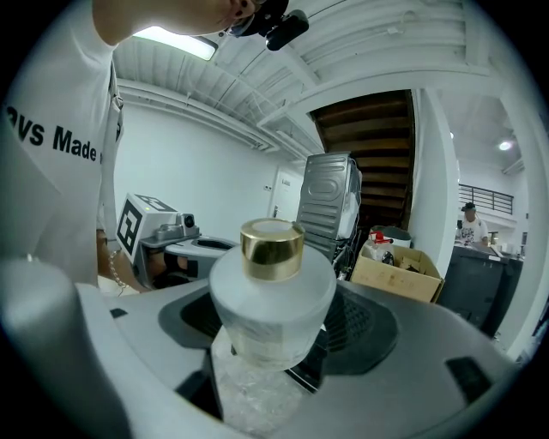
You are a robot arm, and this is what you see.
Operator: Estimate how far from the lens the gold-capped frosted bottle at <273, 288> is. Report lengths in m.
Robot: 0.055 metres
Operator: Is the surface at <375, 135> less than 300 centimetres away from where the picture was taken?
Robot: Yes
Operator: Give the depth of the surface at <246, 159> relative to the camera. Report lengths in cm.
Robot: 246.5 centimetres
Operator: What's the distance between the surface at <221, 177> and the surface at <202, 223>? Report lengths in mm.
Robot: 880 millimetres
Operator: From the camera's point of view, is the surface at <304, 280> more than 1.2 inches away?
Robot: Yes
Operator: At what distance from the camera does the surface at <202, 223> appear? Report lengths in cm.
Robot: 210.1 centimetres
